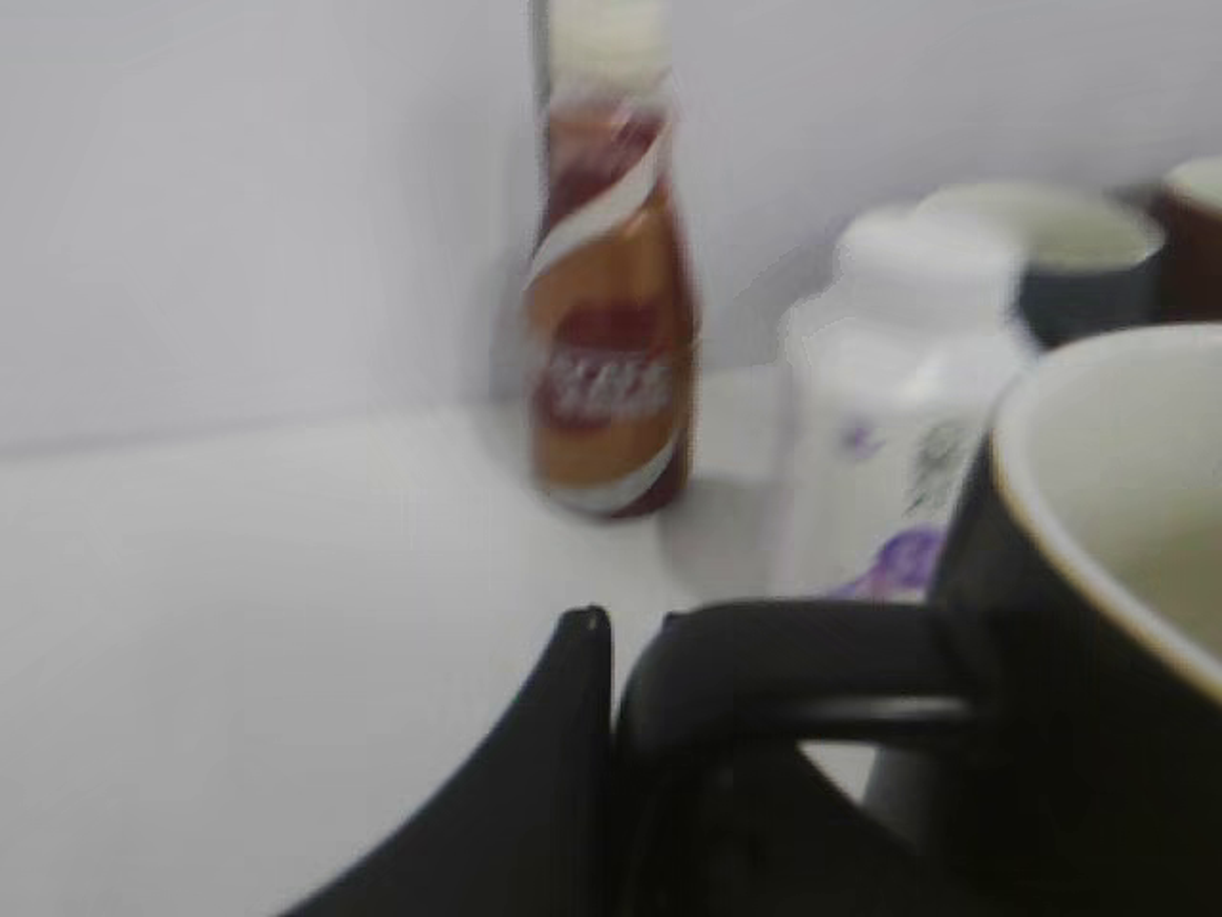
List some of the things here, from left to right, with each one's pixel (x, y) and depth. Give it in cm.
1. brown sauce bottle: [611, 306]; 27.5 cm
2. white bottle: [896, 373]; 21.0 cm
3. dark cup: [1095, 266]; 29.8 cm
4. dark cup: [1188, 205]; 35.8 cm

